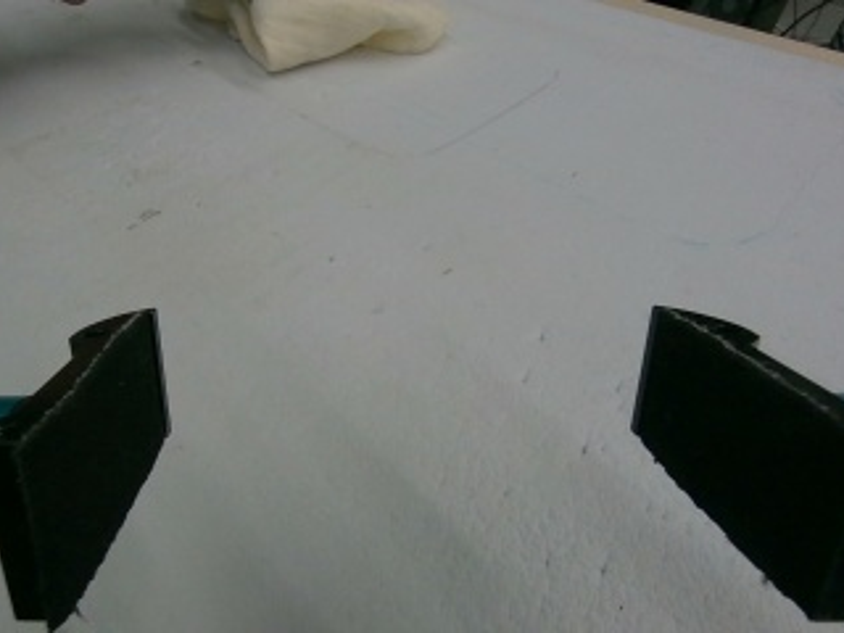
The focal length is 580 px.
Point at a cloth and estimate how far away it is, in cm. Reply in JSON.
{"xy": [291, 32], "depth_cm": 31.8}
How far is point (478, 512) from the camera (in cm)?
15.1
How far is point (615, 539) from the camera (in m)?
0.145
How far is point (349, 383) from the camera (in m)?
0.181
